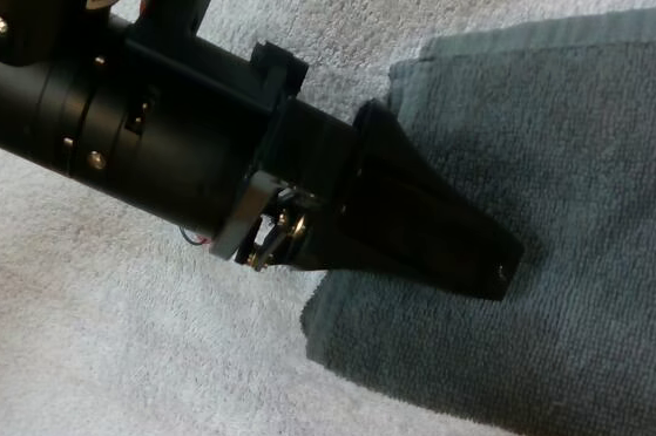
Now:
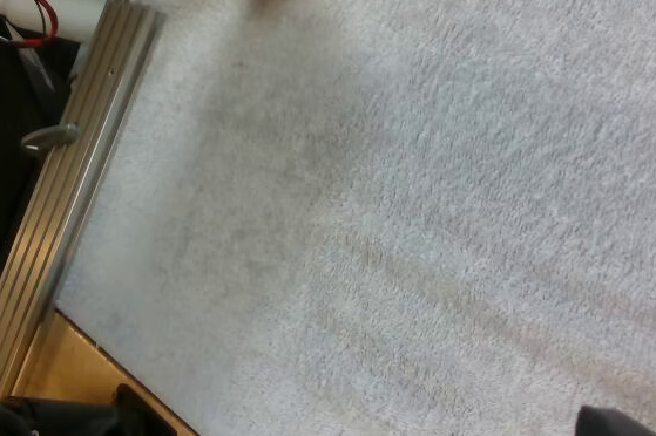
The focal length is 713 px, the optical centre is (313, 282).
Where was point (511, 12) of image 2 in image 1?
[285, 12]
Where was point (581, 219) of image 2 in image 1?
hidden
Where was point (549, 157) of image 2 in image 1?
hidden
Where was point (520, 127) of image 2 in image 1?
hidden
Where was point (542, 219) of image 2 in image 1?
hidden
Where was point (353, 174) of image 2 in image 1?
hidden
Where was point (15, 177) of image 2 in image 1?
out of view
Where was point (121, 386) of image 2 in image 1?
out of view
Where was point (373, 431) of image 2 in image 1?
out of view
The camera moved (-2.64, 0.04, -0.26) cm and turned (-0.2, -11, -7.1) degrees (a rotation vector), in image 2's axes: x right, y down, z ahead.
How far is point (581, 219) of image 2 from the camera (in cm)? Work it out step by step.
Match in image 1: hidden, so can't triangulate
Depth by eye ≈ 31.5 cm
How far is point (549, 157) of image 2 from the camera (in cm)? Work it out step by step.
Match in image 1: hidden, so can't triangulate
Depth by eye ≈ 33.1 cm
